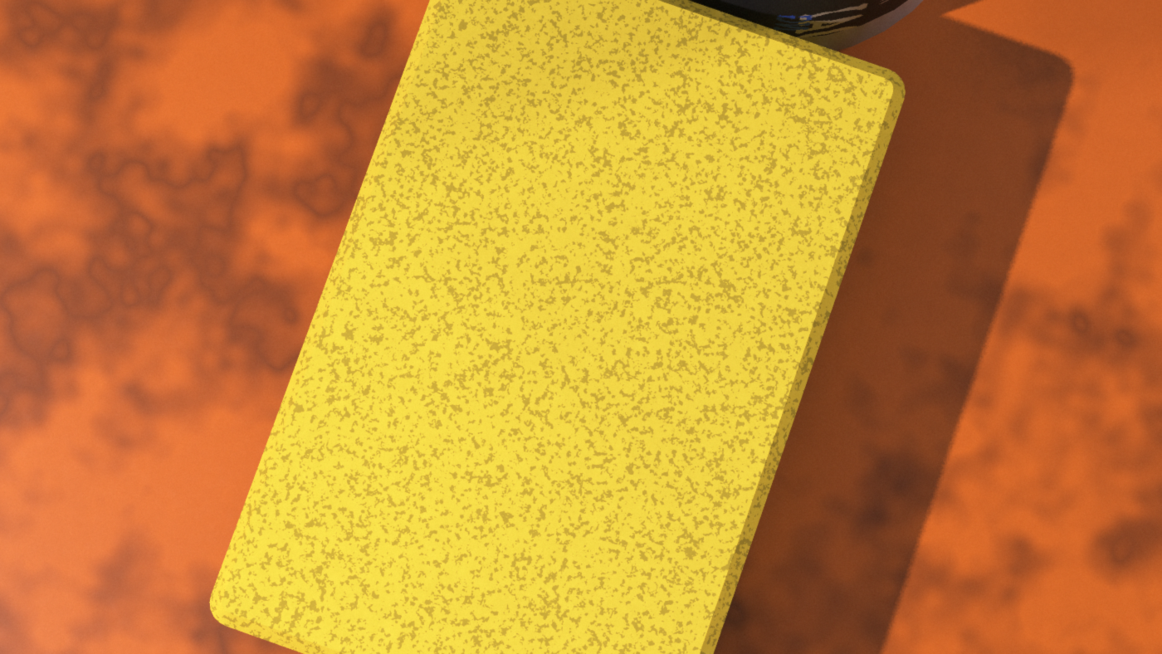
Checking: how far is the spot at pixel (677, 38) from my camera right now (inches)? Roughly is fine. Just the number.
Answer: 17
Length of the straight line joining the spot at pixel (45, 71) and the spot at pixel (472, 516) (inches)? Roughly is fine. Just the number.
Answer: 4
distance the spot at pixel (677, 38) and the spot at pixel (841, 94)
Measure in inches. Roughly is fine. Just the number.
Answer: 1
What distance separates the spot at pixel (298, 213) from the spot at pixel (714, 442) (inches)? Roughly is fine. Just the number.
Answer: 3
